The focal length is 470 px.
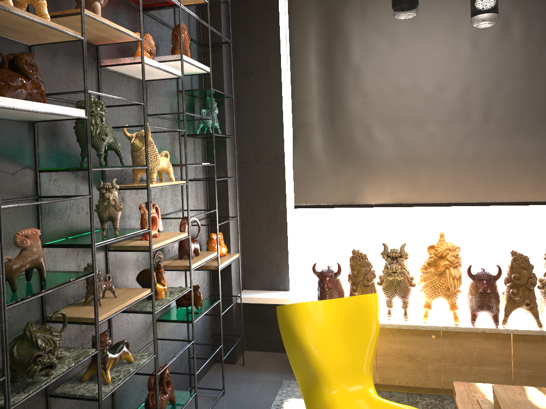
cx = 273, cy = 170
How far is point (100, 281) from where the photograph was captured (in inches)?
88.7

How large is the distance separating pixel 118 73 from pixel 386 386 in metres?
2.86

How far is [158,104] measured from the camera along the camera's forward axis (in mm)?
3221

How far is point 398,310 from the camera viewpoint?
3.67 metres

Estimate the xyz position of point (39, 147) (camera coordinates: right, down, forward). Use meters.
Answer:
(-1.05, -0.10, 2.11)

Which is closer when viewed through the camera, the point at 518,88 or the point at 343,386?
the point at 343,386

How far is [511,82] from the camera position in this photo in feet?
12.3

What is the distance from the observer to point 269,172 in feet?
13.9

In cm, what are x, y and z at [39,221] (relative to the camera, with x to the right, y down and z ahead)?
(-103, 23, 209)

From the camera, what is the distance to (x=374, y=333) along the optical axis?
2.83m

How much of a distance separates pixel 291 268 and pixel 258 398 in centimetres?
118

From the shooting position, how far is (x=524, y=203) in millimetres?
3740

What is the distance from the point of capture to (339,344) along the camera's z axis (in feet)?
9.20

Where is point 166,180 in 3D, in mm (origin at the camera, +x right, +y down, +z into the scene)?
(-748, 73, 3299)

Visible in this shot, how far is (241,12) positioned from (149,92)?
1553 mm

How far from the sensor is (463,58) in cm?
382

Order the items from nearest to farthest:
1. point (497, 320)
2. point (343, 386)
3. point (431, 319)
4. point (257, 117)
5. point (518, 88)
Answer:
point (343, 386) < point (497, 320) < point (431, 319) < point (518, 88) < point (257, 117)

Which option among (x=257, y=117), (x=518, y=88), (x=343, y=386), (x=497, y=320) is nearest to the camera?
(x=343, y=386)

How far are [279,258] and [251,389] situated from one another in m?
1.11

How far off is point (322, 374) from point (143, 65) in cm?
199

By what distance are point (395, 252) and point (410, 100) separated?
1324 millimetres

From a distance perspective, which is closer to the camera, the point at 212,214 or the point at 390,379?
the point at 390,379
